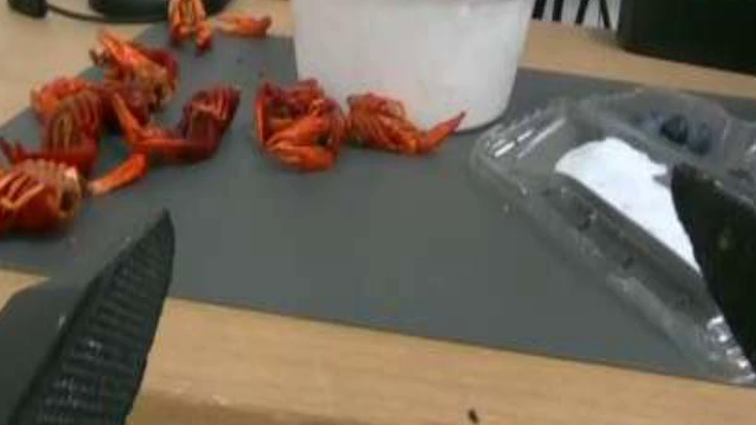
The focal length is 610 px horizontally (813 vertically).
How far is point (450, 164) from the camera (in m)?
0.428
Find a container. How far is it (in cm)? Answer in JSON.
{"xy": [413, 17], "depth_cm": 41.8}
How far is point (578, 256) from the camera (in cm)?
34.2
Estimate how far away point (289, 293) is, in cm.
29.5
